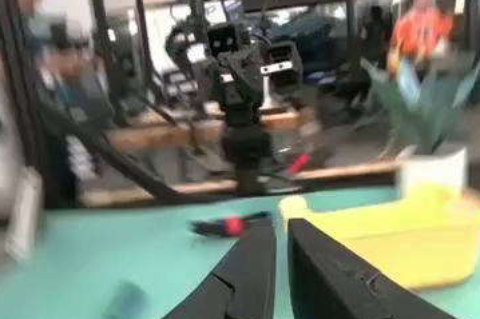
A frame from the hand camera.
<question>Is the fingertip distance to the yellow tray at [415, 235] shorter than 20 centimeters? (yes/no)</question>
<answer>No.</answer>
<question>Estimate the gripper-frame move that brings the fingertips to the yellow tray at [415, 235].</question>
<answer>15.1 centimeters right, then 15.4 centimeters down, then 27.5 centimeters forward.</answer>
